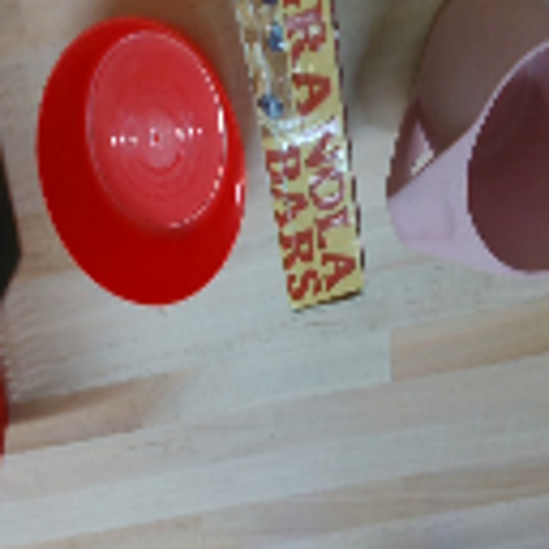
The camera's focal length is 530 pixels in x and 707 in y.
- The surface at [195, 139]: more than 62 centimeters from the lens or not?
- no
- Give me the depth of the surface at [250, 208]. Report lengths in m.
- 0.345 meters
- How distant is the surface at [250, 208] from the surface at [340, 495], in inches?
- 8.1 inches
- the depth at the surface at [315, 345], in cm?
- 38.5 centimeters
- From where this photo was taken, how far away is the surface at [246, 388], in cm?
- 39.9 centimeters
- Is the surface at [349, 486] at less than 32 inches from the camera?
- yes
